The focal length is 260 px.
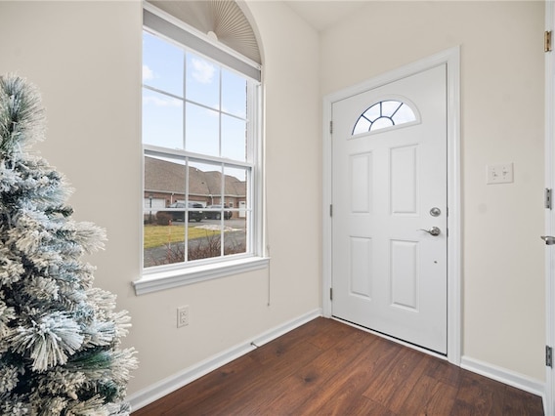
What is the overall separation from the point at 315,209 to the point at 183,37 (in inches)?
66.9

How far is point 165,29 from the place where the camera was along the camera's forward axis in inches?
60.1

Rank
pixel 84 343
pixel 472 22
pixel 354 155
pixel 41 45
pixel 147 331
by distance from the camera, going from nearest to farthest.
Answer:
pixel 84 343, pixel 41 45, pixel 147 331, pixel 472 22, pixel 354 155

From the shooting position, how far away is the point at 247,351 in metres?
1.89

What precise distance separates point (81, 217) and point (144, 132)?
1.90 feet

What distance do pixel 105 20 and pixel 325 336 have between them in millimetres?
2487

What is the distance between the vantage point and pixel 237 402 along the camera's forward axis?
4.64ft

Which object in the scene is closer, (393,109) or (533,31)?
(533,31)

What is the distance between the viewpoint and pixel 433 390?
1.52m

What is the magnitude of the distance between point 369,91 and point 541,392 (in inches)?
89.7

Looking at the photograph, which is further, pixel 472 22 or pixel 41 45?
pixel 472 22

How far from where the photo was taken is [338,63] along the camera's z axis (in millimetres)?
2430

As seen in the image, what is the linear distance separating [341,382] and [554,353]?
3.34ft

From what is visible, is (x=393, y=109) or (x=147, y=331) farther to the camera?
(x=393, y=109)

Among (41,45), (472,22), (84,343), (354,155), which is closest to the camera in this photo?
(84,343)

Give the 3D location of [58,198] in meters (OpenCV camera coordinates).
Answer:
(-0.59, -0.03, 0.70)

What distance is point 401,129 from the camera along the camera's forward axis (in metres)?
2.05

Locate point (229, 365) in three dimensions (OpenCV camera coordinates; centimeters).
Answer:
(-32, 105, 173)

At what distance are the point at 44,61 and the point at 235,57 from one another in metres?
1.15

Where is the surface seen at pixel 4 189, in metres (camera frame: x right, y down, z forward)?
(-0.64, -0.04, 0.61)

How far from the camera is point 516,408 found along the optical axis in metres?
1.39

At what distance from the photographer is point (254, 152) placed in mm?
2059

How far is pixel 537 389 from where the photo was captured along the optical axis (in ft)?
4.91
